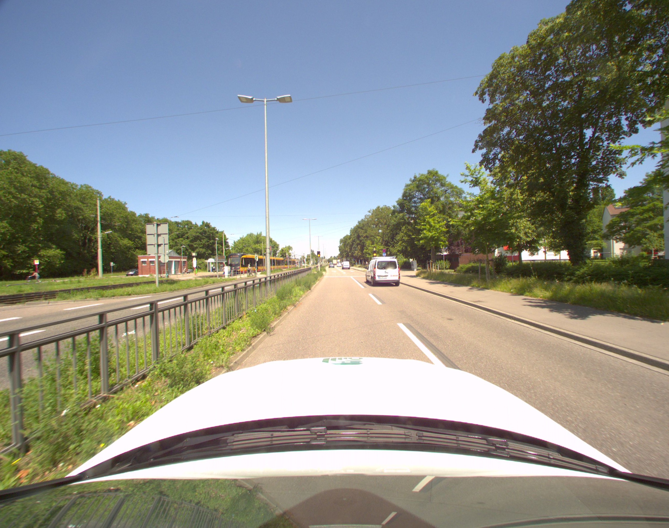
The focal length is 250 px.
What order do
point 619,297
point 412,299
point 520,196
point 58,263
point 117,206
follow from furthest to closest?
point 117,206 > point 58,263 > point 520,196 > point 412,299 > point 619,297

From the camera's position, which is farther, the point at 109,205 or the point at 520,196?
the point at 109,205

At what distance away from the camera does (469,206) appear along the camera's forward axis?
43.2 feet

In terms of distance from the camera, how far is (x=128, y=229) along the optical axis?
71301 millimetres

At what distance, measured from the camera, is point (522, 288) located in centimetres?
977

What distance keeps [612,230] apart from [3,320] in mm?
83938

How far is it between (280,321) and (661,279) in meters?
13.3

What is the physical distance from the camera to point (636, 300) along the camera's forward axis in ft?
20.3

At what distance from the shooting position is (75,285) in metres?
20.6

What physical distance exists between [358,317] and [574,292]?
6810 mm

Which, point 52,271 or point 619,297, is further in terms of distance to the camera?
point 52,271

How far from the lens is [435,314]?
7157mm

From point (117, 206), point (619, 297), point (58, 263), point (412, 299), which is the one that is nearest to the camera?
point (619, 297)

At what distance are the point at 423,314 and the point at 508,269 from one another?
44.4ft

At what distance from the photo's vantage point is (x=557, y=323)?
5507 mm

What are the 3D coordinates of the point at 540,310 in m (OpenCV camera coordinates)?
(5.48, 1.28, 6.81)

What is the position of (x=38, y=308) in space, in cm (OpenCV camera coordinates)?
(-1228, 187, 1023)

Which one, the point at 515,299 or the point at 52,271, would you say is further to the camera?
the point at 52,271

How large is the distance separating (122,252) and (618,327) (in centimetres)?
8925

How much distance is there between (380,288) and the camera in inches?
582

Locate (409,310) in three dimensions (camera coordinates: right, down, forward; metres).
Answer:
(2.16, 1.47, 7.71)

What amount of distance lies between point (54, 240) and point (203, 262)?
101ft

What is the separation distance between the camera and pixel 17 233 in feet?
134
